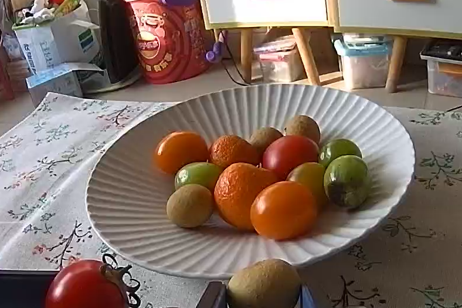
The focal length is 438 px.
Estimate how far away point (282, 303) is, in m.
0.140
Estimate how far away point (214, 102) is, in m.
0.348
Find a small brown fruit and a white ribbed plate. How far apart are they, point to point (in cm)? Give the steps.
Small brown fruit: pixel (264, 292), depth ≈ 13.9 cm
White ribbed plate: pixel (125, 214), depth ≈ 25.2 cm
Difference in the image plane ≈ 8.4 cm
Depth difference = 25.2 - 13.9 = 11.3 cm
Total distance = √(difference in the image plane² + depth difference²) = √(8.4² + 11.3²) = 14.1 cm
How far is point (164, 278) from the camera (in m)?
0.247
